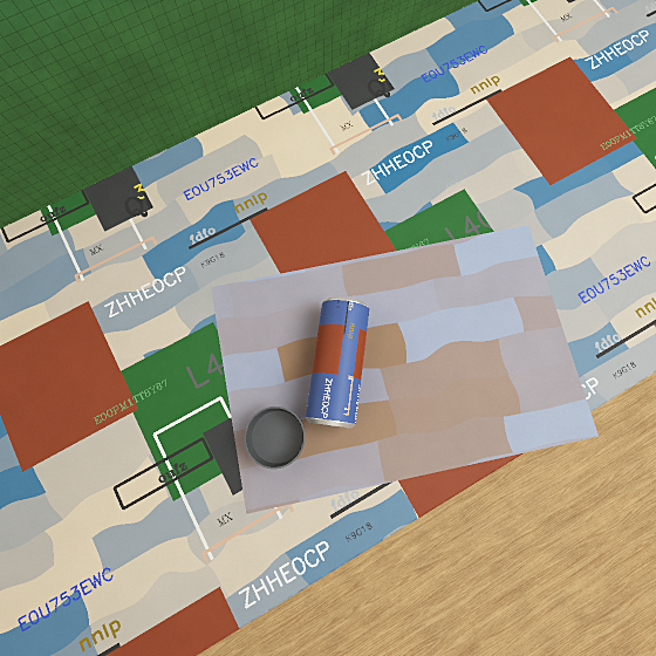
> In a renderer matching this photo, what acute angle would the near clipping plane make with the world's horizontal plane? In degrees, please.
13 degrees
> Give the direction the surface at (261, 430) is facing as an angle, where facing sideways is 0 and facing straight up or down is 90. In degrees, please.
89 degrees
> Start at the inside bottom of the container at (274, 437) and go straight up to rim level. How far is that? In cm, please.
2.4 centimetres
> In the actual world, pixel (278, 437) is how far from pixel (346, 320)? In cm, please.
14.9 centimetres
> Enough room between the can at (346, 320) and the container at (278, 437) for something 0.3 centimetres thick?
yes
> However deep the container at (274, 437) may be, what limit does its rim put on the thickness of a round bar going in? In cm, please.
6.0 centimetres
